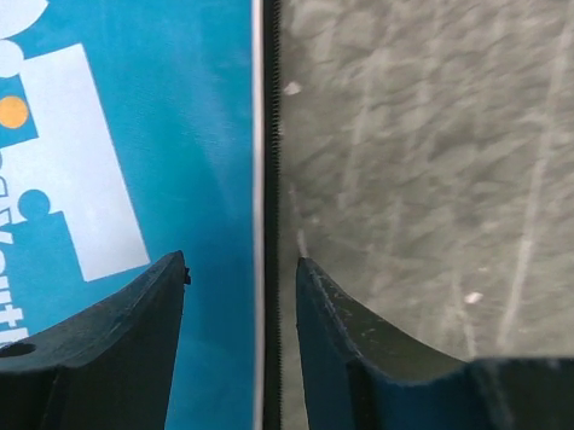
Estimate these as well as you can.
- Estimate the left/right move needed to align the gripper with the bag located at (76, 85). Give it in m. Round it. Just the number. Use signs: + is left.
= 0.06
- What is the remaining forward travel for the fingers to reach the bag located at (76, 85) in m? Round it. Just the number.
= 0.06
